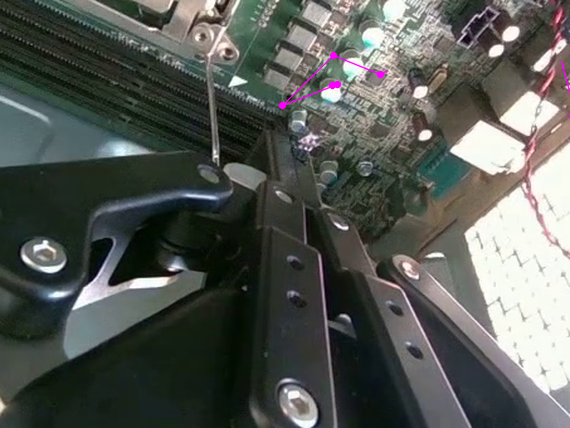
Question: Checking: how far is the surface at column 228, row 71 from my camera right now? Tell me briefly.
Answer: Estimated at 0.207 m.

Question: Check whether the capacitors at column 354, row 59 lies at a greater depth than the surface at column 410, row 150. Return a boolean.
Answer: False

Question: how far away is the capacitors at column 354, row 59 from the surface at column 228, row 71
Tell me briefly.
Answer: approx 0.052 m

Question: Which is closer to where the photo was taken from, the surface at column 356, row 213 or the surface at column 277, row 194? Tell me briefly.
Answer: The surface at column 277, row 194, I think.

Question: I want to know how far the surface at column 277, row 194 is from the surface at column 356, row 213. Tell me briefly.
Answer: The distance is about 0.144 m.

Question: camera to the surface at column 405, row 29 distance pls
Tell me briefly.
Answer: Estimated at 0.193 m.

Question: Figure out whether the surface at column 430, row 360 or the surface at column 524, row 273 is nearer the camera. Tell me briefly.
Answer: The surface at column 430, row 360 is the nearer one.

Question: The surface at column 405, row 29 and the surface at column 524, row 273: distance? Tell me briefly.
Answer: Looks like 0.099 m.

